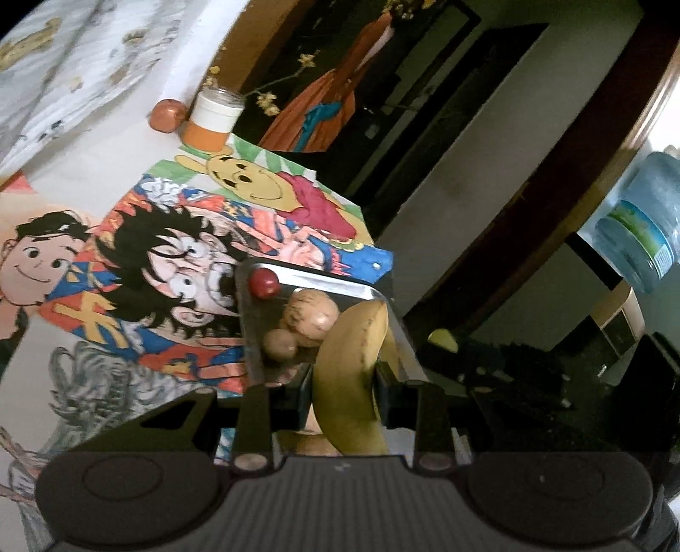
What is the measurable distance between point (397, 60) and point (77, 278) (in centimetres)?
150.3

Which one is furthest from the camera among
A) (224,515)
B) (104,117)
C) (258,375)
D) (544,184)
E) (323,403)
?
(544,184)

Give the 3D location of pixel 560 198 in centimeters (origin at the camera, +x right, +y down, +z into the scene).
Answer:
(64.9, -28.7, 74.1)

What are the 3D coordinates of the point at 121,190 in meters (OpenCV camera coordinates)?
(-0.259, -0.121, 0.287)

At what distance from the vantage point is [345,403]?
13.3 centimetres

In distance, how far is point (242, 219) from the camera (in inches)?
14.97

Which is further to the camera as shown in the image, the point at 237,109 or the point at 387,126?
the point at 387,126

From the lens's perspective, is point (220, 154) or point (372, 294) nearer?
point (372, 294)

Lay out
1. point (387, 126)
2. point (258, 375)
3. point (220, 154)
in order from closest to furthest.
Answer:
point (258, 375), point (220, 154), point (387, 126)

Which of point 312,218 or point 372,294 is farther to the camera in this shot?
point 312,218

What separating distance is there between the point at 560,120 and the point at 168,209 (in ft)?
4.392

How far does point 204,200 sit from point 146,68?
225mm

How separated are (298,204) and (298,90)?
20.63 inches

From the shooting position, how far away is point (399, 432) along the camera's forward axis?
27.9 cm

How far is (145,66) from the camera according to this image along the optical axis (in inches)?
10.94

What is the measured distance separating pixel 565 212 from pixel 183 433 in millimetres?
975

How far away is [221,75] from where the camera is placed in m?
0.438

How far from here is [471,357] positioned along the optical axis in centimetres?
19.4

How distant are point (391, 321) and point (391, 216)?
5.164 feet

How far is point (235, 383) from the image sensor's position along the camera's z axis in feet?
0.740

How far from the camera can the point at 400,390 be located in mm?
108

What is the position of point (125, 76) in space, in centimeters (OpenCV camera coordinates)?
(-26.6, -26.7, 24.4)

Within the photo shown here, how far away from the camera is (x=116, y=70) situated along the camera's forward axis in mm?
215
